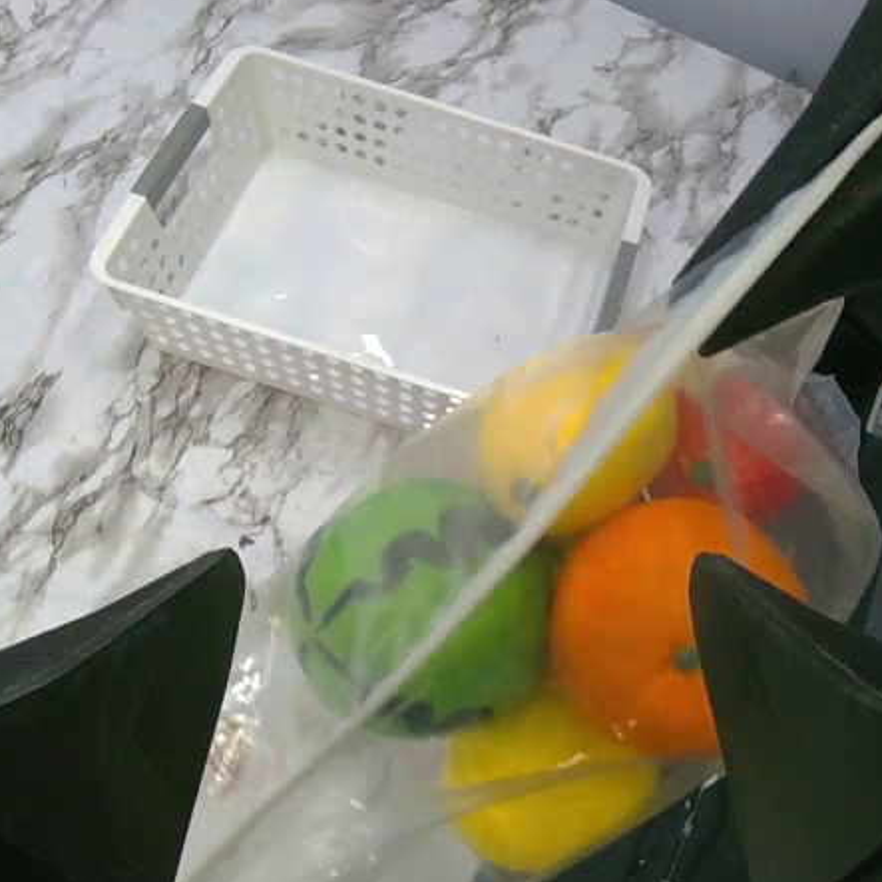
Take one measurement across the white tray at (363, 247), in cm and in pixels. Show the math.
True span ≈ 21.4 cm
Opposite edges: (318, 398), (416, 97)
Span in pixels = √((416 − 318)² + (398 − 97)²) = 317 px
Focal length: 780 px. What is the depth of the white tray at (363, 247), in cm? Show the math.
Distance = focal length × true span / span in pixels = 780 × 21.4 / 317 = 52.7 cm
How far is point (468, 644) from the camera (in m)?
0.210
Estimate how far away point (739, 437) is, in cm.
21.1
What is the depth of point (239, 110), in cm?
53.1
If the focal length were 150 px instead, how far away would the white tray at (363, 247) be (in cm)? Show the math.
Distance = focal length × true span / span in pixels = 150 × 21.4 / 317 = 10.1 cm
